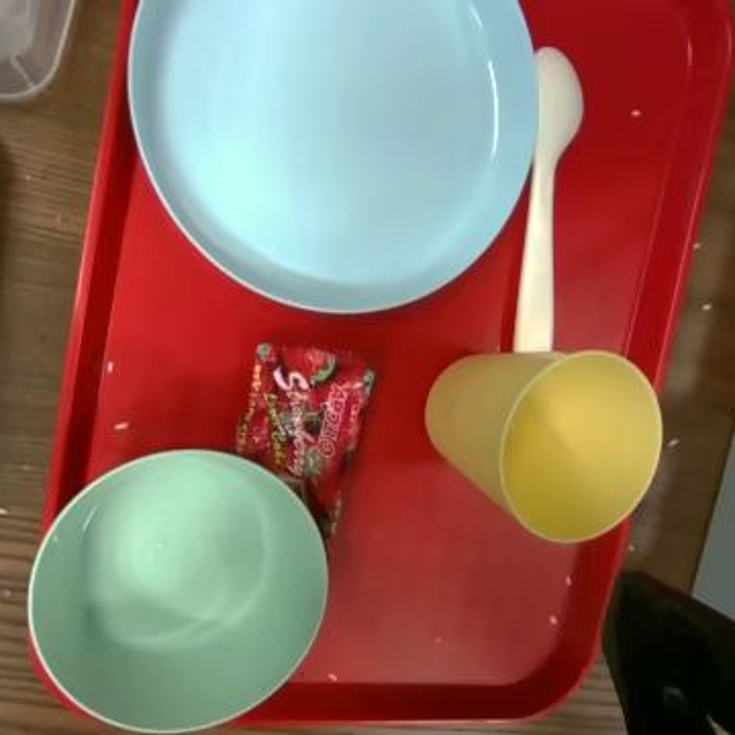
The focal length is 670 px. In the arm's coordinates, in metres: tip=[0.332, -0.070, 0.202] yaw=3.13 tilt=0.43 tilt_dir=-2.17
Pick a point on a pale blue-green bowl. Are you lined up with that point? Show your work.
Pale blue-green bowl: at (180, 570)
Where the gripper would land: (170, 398)
Gap right in the image ~ 0.004 m
Gap up in the image ~ -0.081 m
Image right, in the arm's axes = (cos(yaw), sin(yaw)) = (cos(3.13), sin(3.13)) = (-1.000, 0.012)
Image up, in the arm's axes = (-sin(yaw), cos(yaw)) = (-0.012, -1.000)
Move = gap right * image right + gap up * image up = 0.004 * (-1.000, 0.012) + (-0.081) * (-0.012, -1.000) = (-0.003, 0.081) m
New position = tip + move = (0.332, -0.070) + (-0.003, 0.081) = (0.329, 0.011) m
Length of the move = sqrt((-0.003)**2 + 0.081**2) = 0.081 m
Lined up (within 0.02 m)? 0.081 >= 0.02, so no
